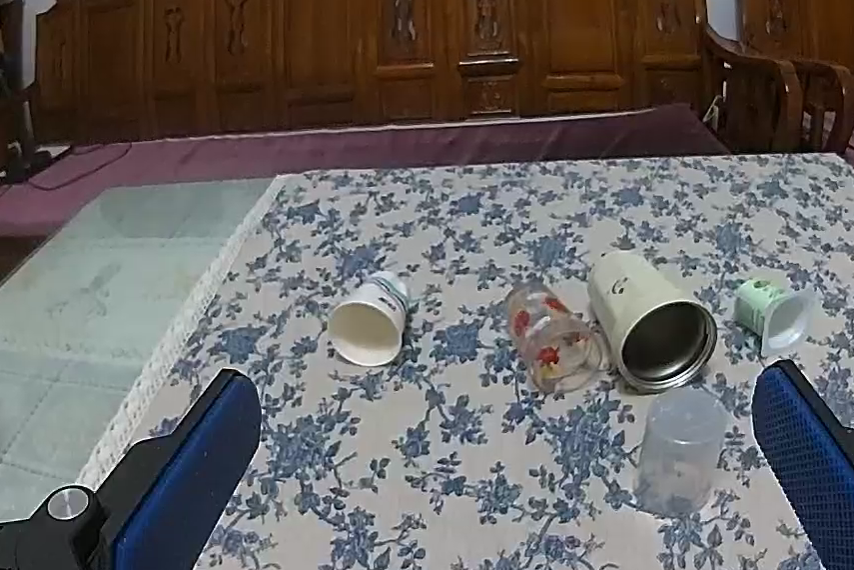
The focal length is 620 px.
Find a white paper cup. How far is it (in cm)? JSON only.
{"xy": [366, 318], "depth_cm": 54.6}
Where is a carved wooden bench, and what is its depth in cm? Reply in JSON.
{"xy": [409, 40], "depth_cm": 159.8}
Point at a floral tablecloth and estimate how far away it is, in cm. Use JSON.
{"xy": [468, 528], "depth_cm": 38.9}
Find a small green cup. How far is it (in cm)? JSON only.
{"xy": [772, 314], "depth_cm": 53.2}
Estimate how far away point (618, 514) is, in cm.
39.4
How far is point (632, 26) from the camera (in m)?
1.584
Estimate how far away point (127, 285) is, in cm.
68.9
